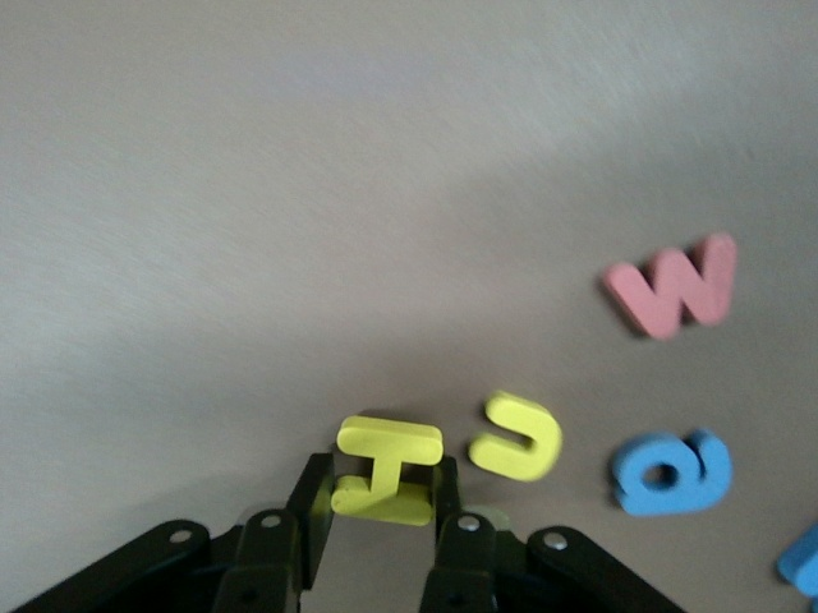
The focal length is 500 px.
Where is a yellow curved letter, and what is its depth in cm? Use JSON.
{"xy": [545, 442], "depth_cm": 15.0}
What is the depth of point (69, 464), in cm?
16.6
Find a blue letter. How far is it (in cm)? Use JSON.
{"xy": [670, 474], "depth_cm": 15.5}
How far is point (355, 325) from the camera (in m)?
0.155
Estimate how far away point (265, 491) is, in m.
0.165
